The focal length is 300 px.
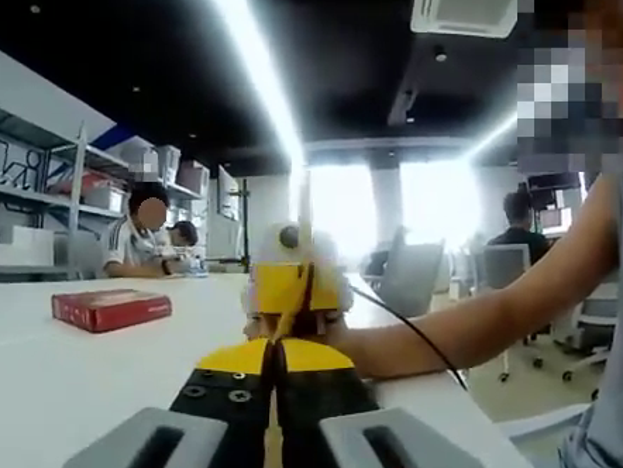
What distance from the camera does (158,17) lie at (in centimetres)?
178.1

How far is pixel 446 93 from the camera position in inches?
125.38

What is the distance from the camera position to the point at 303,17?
2051 millimetres

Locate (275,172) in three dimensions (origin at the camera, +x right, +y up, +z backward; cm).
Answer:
(-63.0, 107.5, -513.4)

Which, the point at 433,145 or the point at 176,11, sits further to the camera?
the point at 433,145

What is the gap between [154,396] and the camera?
0.821 ft

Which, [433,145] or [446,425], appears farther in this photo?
[433,145]

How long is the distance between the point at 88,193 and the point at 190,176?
195.4 centimetres

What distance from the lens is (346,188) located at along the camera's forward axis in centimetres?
499.2

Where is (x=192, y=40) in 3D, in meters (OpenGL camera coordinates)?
(-1.084, 1.782, -2.169)

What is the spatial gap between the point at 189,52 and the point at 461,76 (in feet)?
9.846

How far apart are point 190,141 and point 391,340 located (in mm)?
4897

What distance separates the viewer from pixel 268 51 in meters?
2.508

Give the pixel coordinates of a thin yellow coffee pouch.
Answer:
[295,284]

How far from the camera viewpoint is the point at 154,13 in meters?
1.717

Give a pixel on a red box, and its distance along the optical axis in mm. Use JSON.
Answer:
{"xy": [112, 309], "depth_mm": 460}

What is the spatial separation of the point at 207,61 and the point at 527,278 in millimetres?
3149

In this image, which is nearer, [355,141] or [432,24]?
[432,24]

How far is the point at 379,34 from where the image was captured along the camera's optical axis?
225.0 cm
